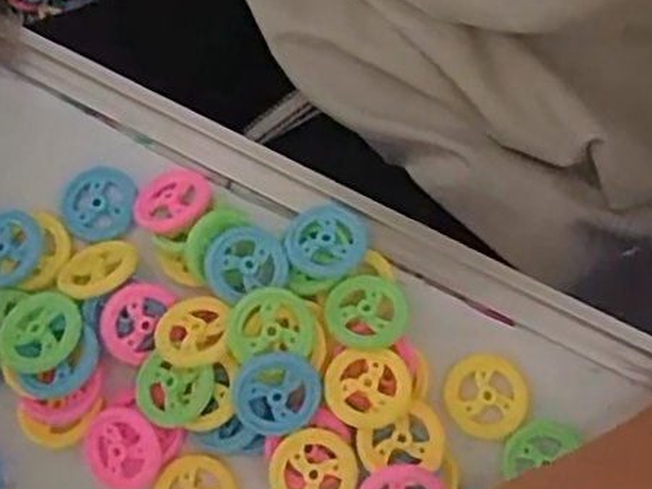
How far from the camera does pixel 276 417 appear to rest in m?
0.279

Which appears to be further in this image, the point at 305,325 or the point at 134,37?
the point at 134,37

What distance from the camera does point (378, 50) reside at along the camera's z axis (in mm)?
404

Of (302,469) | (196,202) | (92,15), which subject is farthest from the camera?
(92,15)

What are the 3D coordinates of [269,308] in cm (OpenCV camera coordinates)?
(-2.0, 2.2, 28.0)

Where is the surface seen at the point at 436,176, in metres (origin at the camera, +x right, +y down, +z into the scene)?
(0.057, -0.035, 0.415)

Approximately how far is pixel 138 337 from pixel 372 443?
9.2 centimetres

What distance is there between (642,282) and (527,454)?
12.47 inches

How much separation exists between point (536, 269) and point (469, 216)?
0.043 metres

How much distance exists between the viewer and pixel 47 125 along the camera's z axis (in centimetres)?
38.1

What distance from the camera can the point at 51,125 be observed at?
382 millimetres

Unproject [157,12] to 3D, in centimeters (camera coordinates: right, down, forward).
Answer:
(-10.5, -14.5, 51.0)

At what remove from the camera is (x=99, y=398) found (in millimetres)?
293

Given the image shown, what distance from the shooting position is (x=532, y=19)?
37.5 cm

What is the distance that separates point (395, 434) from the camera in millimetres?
276

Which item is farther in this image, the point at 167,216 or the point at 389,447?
the point at 167,216

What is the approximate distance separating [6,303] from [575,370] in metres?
0.211

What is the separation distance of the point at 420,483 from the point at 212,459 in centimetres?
7.4

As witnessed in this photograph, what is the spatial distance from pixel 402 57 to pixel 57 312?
0.213 metres

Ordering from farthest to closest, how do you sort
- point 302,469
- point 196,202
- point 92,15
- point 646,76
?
point 92,15, point 646,76, point 196,202, point 302,469

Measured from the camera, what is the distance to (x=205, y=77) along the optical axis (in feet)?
1.685

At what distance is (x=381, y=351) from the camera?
28.3 cm

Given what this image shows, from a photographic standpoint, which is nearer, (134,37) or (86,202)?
(86,202)
